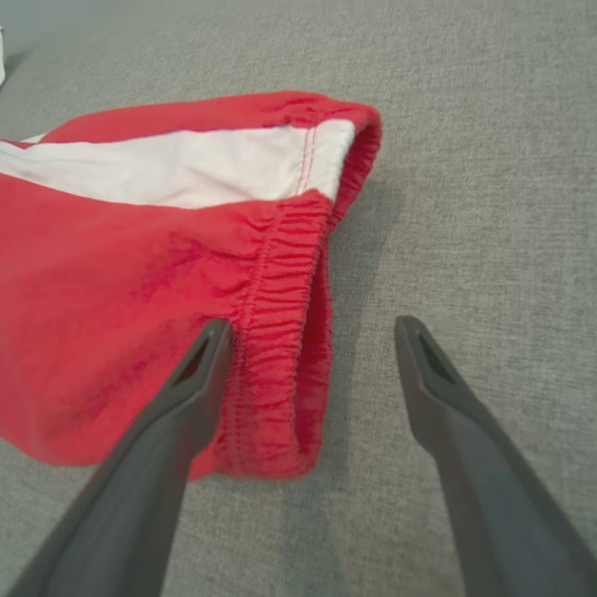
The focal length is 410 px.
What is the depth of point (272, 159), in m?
0.130
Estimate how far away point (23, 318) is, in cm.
15.9
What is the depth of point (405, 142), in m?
0.156
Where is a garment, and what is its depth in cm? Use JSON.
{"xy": [99, 283], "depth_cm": 14.7}
